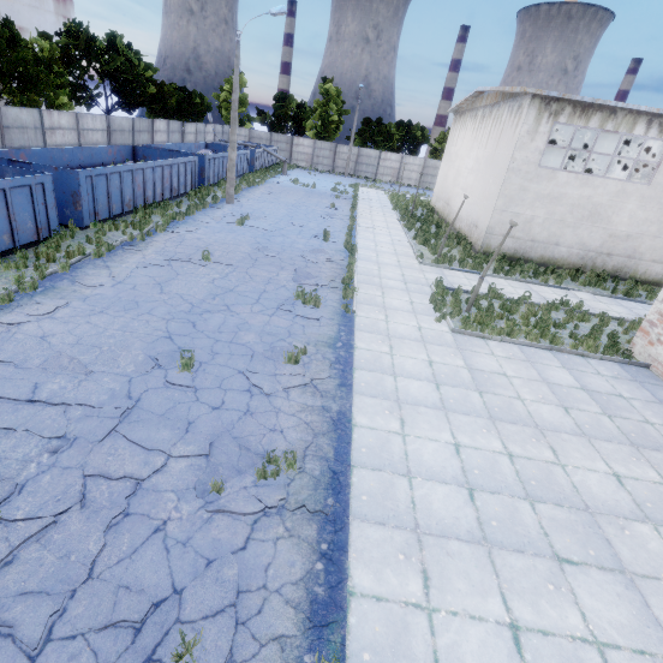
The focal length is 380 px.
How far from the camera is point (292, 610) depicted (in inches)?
179

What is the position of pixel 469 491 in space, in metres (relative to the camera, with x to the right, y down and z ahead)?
(2.25, 2.62, 6.59)

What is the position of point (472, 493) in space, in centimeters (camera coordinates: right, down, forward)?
(230, 263, 658)

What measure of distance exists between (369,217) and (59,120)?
64.0 ft

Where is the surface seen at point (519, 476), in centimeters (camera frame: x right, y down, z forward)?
(331, 254, 712)

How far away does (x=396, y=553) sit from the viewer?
5412 mm

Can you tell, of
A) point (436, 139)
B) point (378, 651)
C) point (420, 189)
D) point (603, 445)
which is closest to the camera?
point (378, 651)

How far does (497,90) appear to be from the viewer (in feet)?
70.2

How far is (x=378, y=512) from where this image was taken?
5.92 m

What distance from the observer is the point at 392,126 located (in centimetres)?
5365

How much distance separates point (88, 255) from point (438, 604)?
13444 mm

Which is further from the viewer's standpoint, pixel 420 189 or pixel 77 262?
pixel 420 189

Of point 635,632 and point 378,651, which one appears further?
point 635,632

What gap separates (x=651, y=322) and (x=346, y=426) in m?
10.9

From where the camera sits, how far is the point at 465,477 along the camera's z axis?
6857 millimetres

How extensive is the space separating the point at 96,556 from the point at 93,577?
0.23 m

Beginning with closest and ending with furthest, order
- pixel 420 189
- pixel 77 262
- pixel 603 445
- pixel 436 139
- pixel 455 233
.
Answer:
pixel 603 445 → pixel 77 262 → pixel 455 233 → pixel 420 189 → pixel 436 139

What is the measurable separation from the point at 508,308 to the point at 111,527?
44.4 feet

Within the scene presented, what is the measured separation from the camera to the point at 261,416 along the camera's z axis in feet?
23.8

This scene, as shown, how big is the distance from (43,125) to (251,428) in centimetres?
2302

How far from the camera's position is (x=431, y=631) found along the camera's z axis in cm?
466

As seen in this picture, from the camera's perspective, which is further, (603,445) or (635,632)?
(603,445)

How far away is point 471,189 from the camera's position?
24628mm
